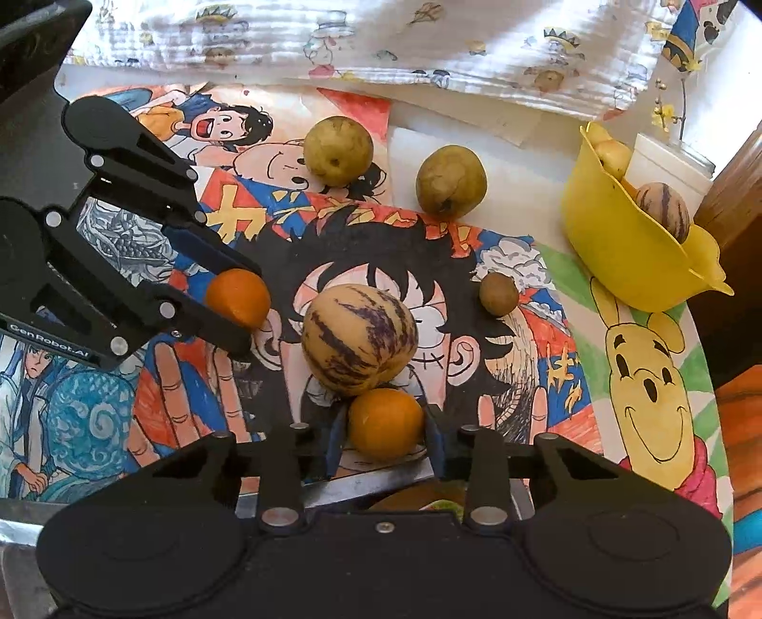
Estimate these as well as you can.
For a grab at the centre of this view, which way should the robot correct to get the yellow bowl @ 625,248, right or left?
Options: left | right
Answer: right
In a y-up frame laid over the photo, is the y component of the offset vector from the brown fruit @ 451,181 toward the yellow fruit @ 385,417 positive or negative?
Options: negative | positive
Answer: negative
